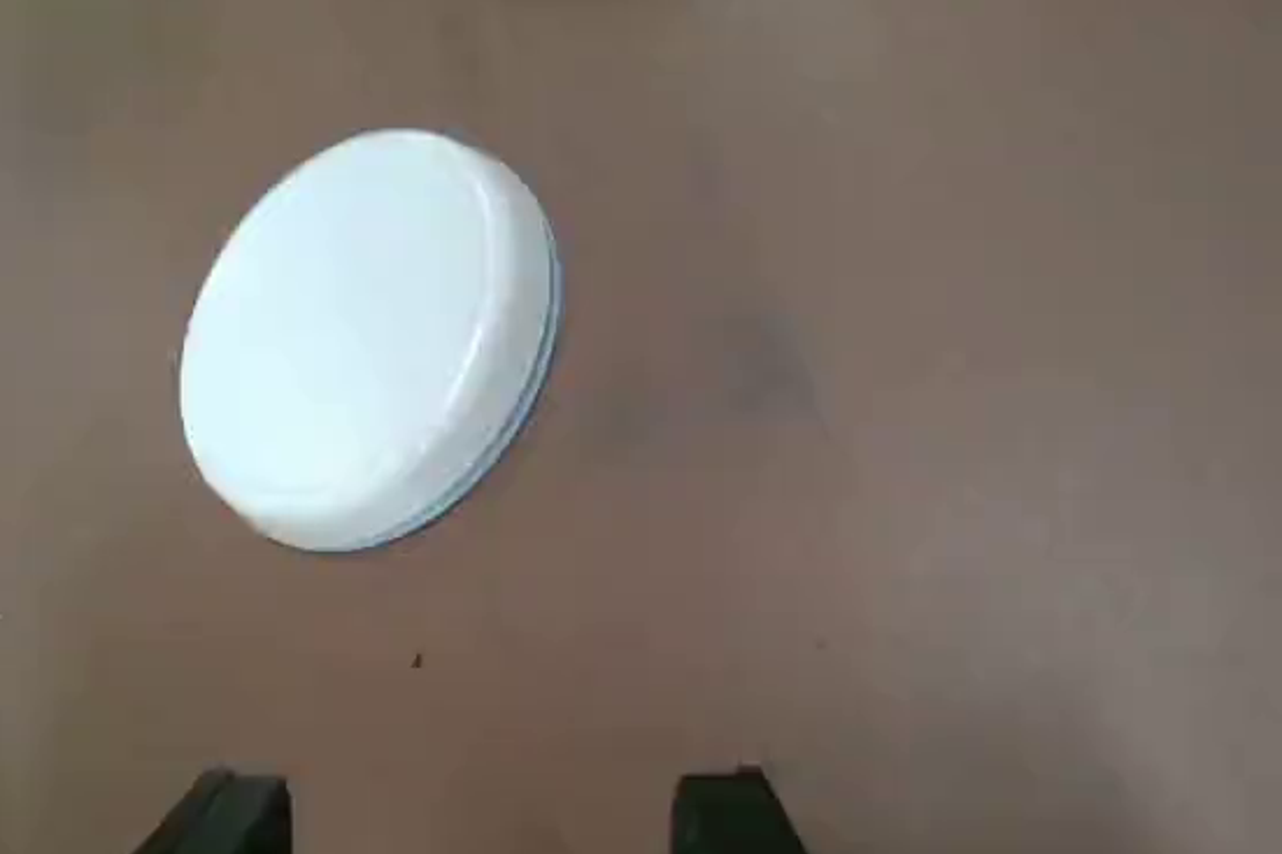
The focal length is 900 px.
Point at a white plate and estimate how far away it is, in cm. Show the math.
Position in the image: (354, 338)
Edge pixels: (271, 538), (467, 147)
Size in the image = sqrt((467 - 271)^2 + (538 - 147)^2) = 437 px
Physical size: about 16.8 cm
Distance = focal length * physical size / size in the image = 900 * 16.8 / 437 = 34.6 cm
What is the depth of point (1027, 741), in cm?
23.4
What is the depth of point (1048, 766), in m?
0.231
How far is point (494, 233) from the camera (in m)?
0.324
